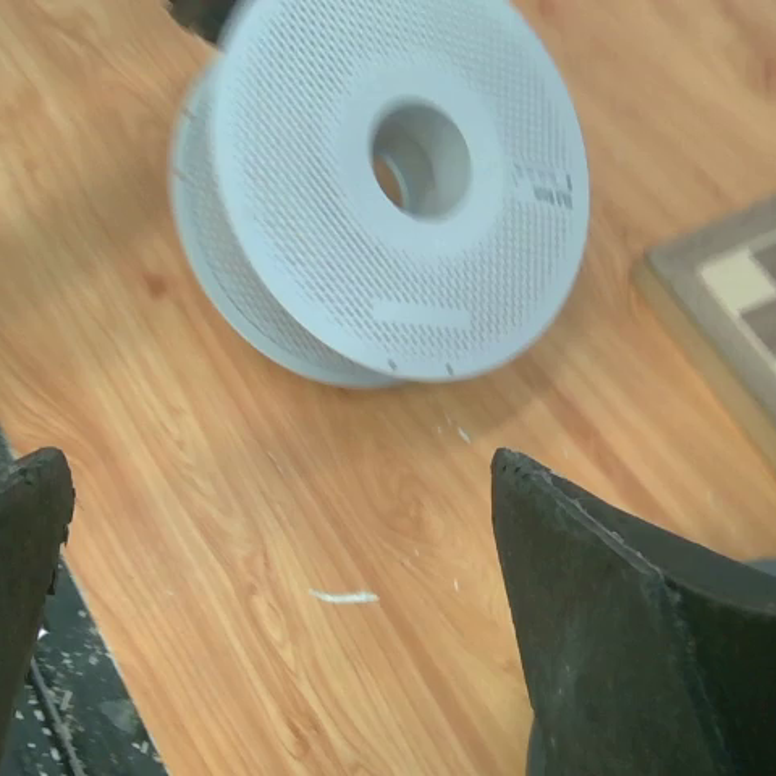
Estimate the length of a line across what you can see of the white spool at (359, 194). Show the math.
Physical size ~ 20.4 cm
Edge pixels: (172, 194), (587, 194)
Size in the image = 587 - 172 = 415 px
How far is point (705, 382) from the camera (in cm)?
37.7
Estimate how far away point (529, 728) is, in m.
0.315
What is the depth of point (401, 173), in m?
0.342
